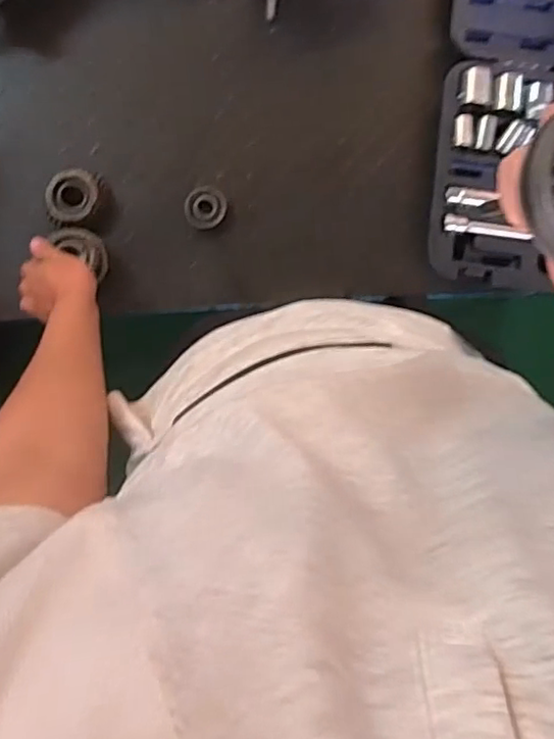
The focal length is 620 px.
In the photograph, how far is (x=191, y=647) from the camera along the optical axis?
0.703ft

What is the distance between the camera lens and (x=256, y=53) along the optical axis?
0.731m

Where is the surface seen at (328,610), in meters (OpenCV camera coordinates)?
(0.017, 0.077, 0.226)

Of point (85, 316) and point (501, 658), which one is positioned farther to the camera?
point (85, 316)

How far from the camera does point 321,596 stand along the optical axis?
0.750 feet

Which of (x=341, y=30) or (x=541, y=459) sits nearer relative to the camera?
(x=541, y=459)

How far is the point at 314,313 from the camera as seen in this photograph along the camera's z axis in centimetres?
53.2

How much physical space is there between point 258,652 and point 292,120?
669 mm

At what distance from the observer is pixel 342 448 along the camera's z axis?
30.9cm

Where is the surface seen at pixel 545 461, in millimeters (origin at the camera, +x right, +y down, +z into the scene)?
(125, 39, 307)

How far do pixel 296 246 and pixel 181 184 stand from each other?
16.5cm

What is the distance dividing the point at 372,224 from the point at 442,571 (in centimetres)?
60.0

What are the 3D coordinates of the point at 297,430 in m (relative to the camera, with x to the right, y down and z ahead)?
(0.009, 0.025, 0.314)

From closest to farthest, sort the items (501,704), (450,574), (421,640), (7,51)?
(501,704), (421,640), (450,574), (7,51)

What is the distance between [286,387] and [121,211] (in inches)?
19.67

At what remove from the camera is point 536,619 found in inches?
9.03

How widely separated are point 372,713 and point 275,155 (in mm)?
660

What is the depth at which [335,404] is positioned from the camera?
329 millimetres

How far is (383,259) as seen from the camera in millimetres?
799

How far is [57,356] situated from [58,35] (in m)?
0.460

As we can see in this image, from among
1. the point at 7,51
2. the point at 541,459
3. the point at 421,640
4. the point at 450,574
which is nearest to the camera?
the point at 421,640

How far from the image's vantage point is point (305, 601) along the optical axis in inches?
8.80

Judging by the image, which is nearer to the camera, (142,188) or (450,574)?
(450,574)
